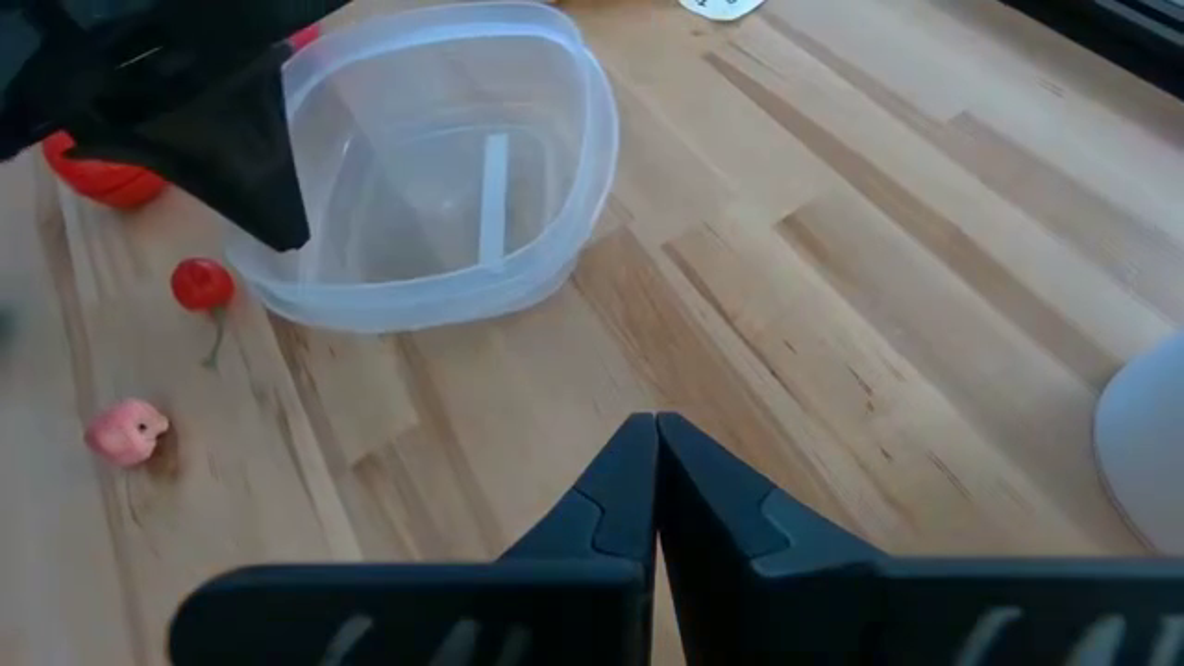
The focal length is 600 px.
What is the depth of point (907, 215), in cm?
27.0
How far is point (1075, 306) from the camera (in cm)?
24.0
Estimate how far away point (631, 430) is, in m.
0.10
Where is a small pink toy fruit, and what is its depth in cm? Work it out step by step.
Pixel: (124, 431)
Opposite edges: (102, 415), (153, 448)
Size in pixels = √((153 - 102)² + (448 - 415)²) = 61 px
Real size ≈ 2.5 cm
Depth = focal length · real size / size in pixels = 600 · 2.5 / 61 = 24.6 cm
